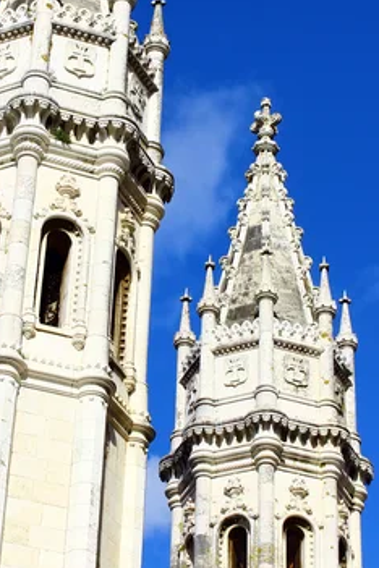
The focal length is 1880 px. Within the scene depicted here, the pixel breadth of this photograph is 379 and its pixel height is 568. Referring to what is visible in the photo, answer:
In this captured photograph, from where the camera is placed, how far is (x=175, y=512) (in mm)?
41063

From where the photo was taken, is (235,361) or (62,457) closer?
(62,457)

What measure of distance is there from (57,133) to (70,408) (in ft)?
15.0

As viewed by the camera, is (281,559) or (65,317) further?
(281,559)

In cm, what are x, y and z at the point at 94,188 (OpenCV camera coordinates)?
(-142, -143, 2801)

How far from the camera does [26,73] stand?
93.0 ft

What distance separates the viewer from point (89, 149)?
2823 cm

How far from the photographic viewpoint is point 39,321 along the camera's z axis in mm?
26768

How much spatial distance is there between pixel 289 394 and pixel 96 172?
13.8 metres

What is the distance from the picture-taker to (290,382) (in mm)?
41102

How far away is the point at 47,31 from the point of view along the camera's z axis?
28933 millimetres

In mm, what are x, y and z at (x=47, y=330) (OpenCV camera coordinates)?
(-1987, 658, 26306)

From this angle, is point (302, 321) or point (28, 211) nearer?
point (28, 211)

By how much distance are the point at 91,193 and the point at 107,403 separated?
140 inches

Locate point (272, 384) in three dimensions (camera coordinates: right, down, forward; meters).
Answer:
(1.79, 2.16, 40.47)

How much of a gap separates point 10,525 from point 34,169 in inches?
224

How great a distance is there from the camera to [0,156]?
92.3ft

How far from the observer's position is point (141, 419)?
88.7 feet

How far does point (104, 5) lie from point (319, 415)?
13.5m

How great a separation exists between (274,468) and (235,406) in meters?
1.95

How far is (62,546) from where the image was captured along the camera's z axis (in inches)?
975
